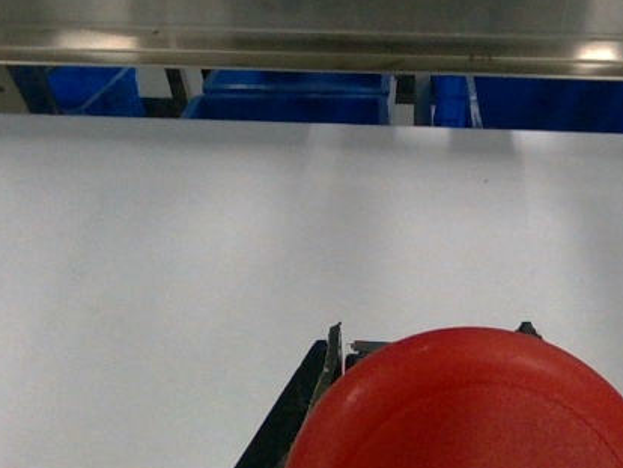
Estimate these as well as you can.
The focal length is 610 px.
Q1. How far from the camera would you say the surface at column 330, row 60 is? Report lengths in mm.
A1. 464 mm from the camera.

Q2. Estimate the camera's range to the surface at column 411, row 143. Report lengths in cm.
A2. Estimated at 53.5 cm.

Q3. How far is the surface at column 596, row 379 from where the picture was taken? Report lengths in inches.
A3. Maybe 2.5 in.

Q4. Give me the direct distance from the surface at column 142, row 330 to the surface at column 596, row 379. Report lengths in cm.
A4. ~39.3 cm

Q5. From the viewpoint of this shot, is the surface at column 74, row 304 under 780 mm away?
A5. Yes.

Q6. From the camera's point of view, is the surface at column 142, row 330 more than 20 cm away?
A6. Yes.

